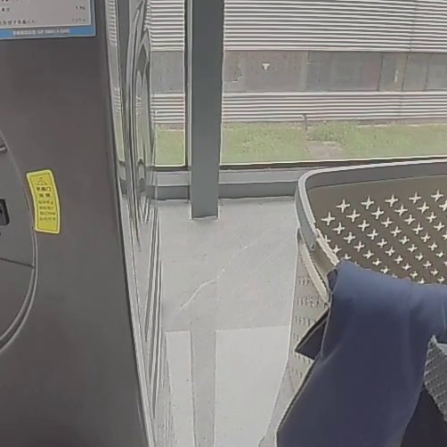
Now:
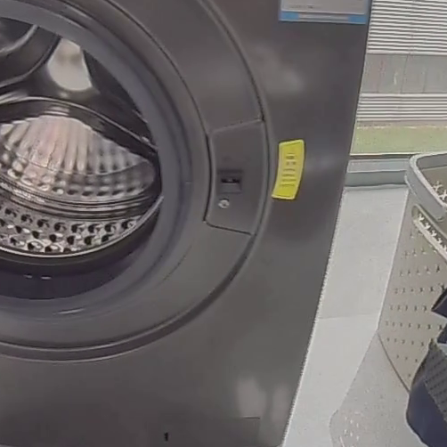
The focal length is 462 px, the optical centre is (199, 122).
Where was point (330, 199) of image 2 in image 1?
[106, 231]
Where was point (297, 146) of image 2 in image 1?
[46, 176]
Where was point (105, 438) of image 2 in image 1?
out of view
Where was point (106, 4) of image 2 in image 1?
out of view
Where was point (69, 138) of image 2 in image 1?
out of view
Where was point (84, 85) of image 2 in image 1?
out of view
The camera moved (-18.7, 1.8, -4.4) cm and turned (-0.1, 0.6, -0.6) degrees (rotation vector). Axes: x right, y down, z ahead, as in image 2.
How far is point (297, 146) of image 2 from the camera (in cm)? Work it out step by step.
Same point in image 1: (46, 176)
Lens distortion: too large to triangulate
Estimated depth ≈ 36.0 cm
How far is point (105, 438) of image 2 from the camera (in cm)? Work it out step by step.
Same point in image 1: out of view, so can't triangulate
Estimated depth ≈ 53.3 cm
